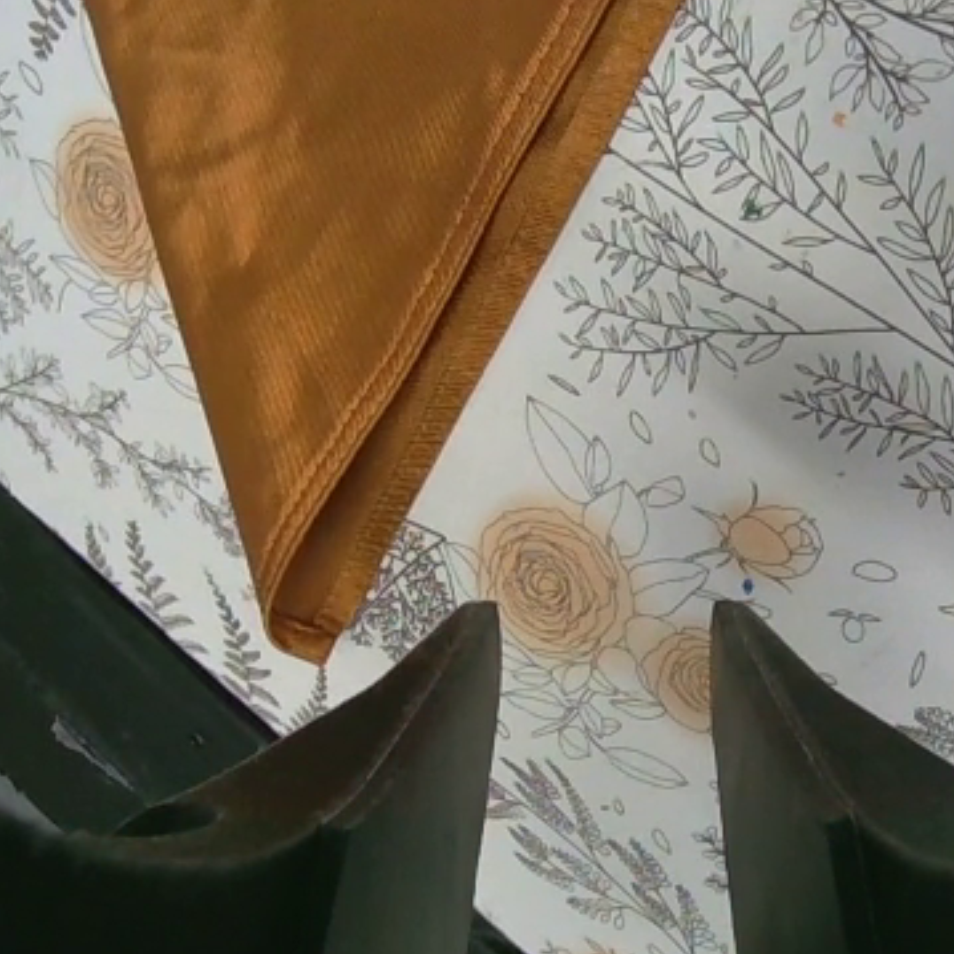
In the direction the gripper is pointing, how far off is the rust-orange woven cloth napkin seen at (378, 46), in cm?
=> 11.8 cm from the fingertips.
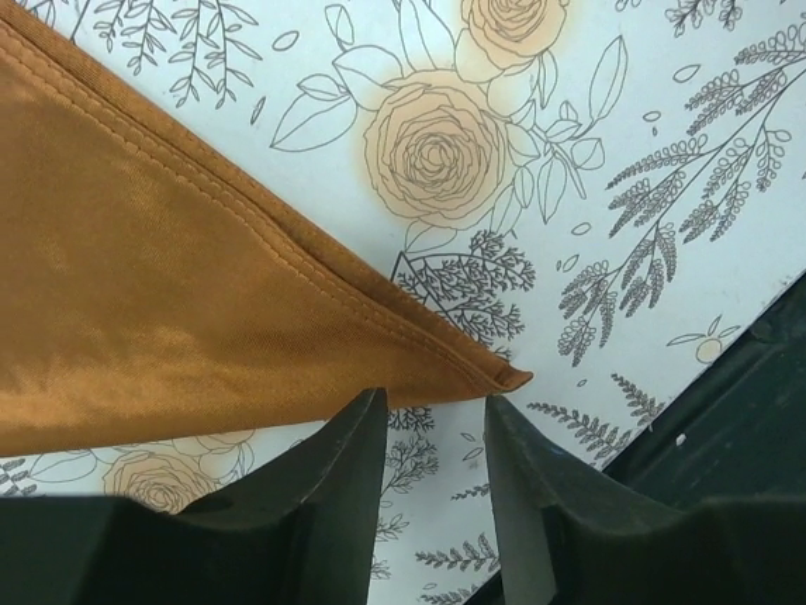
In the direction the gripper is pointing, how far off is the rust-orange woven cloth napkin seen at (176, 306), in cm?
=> 2.9 cm from the fingertips.
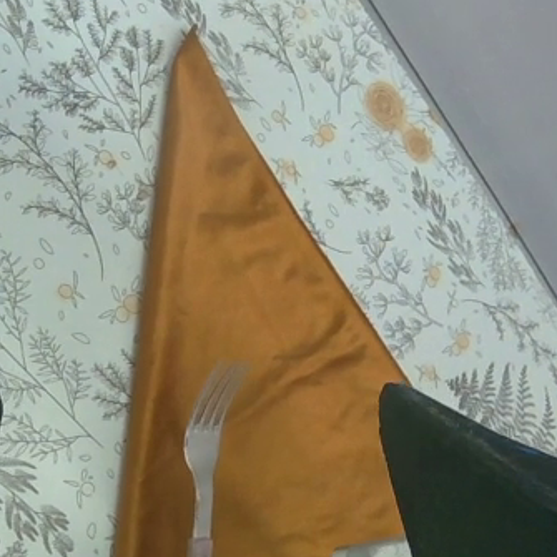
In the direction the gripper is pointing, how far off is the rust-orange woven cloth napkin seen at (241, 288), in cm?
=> 21.3 cm from the fingertips.
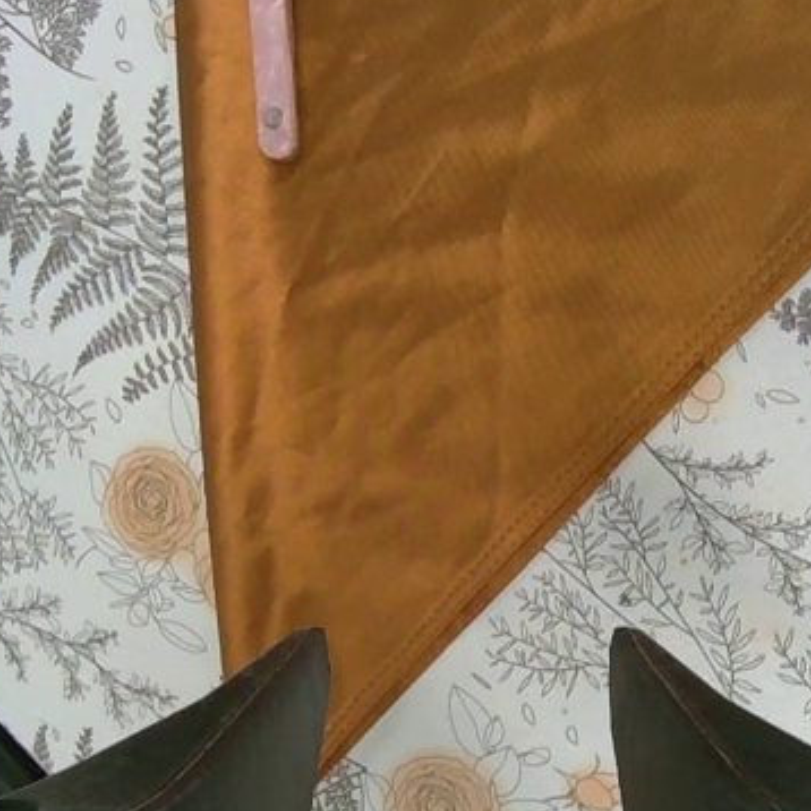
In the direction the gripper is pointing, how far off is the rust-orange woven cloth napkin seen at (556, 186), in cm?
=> 17.1 cm from the fingertips.
